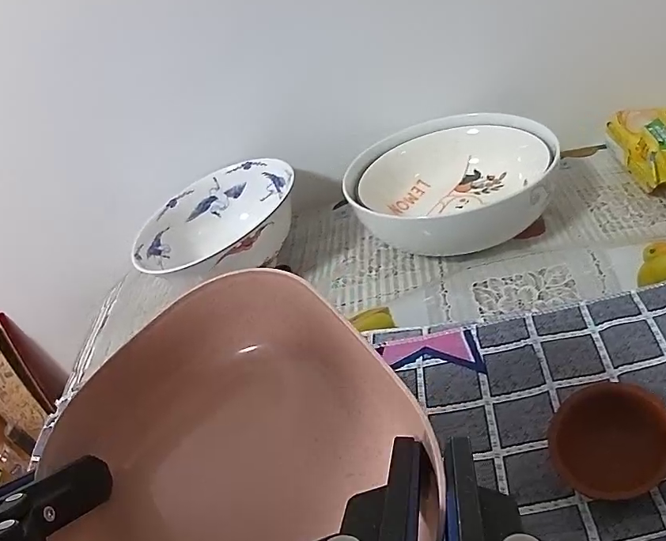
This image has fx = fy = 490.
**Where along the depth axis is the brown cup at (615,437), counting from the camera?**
8.8 inches

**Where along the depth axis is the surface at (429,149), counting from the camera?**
19.5 inches

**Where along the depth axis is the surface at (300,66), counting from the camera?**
19.0 inches

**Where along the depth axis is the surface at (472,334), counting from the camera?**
13.1 inches

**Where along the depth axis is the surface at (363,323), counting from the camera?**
14.8 inches

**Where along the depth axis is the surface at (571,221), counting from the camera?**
15.8 inches

